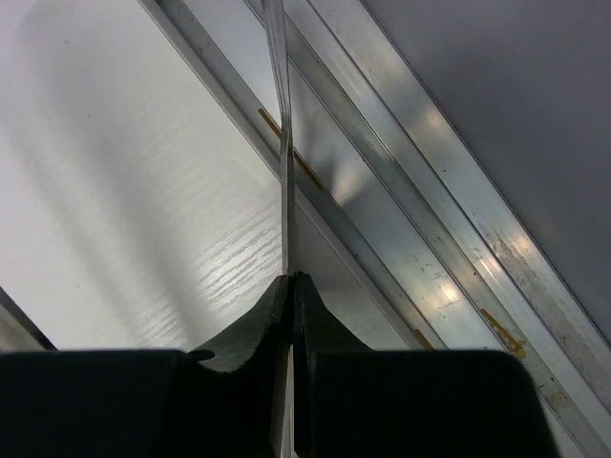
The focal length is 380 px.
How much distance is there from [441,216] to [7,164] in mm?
187

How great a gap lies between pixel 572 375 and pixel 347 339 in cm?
13.0

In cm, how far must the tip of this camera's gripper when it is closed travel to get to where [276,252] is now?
1.4

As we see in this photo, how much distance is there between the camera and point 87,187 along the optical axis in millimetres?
161

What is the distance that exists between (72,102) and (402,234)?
145 mm

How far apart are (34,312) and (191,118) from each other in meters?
0.12

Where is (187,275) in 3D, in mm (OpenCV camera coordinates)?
(-52, 19, 162)

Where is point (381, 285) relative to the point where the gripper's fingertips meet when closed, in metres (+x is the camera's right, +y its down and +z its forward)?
(0.035, 0.003, 0.005)

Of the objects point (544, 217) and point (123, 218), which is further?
point (123, 218)

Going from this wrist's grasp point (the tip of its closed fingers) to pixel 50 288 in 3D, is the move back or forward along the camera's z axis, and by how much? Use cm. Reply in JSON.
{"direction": "forward", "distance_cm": 2.5}

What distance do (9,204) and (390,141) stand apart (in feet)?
0.56

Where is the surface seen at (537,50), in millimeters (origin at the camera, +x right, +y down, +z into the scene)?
(81, -64, 131)

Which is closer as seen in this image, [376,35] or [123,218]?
[376,35]

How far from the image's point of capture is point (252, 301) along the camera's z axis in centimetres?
16.1

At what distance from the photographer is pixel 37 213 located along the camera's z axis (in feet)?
0.55

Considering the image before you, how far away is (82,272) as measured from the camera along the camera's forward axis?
170mm

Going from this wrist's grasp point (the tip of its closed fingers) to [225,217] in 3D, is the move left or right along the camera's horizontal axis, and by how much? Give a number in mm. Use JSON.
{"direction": "left", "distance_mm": 28}

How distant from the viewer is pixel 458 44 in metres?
0.13

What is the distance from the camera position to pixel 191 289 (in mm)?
163

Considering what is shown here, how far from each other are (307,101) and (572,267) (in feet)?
0.39

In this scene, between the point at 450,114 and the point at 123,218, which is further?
the point at 123,218

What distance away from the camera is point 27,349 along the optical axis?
0.18 meters

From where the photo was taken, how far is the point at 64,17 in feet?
0.48

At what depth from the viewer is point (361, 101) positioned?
0.14m

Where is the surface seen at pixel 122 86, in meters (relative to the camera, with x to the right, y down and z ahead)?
(-0.074, -0.058, 0.150)
